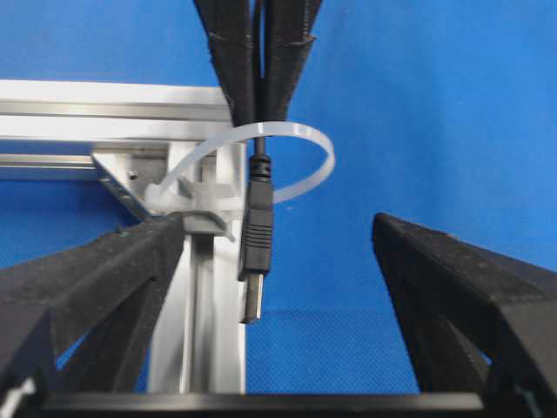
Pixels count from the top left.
The range from the camera to the corner bracket @ (123,178) is 21cm.
Along the camera's viewing axis, pixel (185,333) is 18cm out.
From where the picture was taken, pixel (535,306) is about 8cm away.
Relative to the camera, pixel (291,232) sits at a depth of 23cm.
Straight-line distance, pixel (326,141) to the corner bracket @ (123,178): 8cm.
The z-distance from the camera to pixel (170,65) is 27cm.
